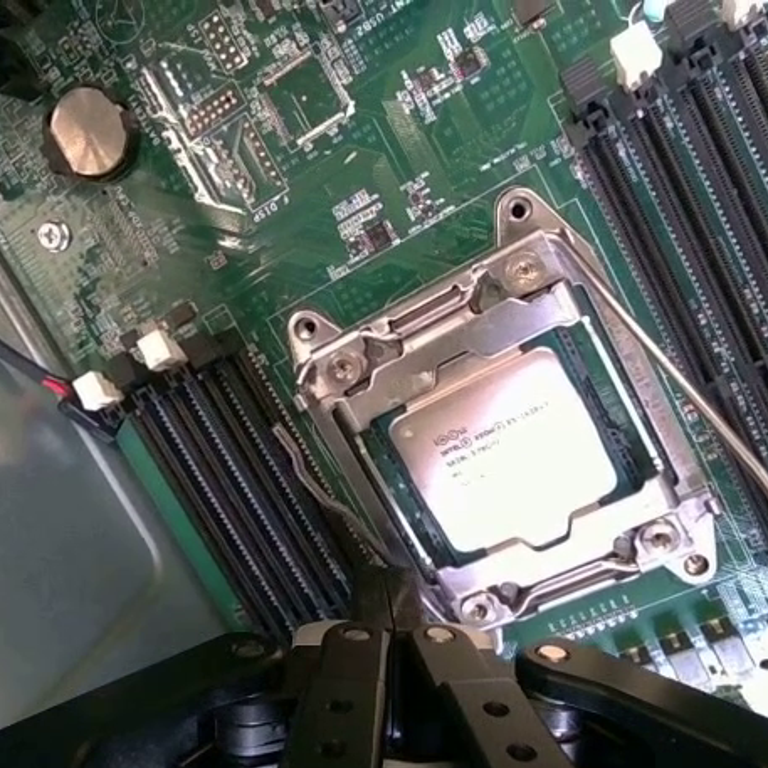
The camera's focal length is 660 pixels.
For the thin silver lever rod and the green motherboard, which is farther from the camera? It's the green motherboard.
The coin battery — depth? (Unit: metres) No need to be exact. It's 0.16 metres away.
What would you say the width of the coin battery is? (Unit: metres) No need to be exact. About 0.02 metres.
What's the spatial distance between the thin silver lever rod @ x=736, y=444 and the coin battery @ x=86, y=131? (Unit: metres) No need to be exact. Looks like 0.16 metres.
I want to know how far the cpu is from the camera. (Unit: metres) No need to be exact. I'd estimate 0.15 metres.
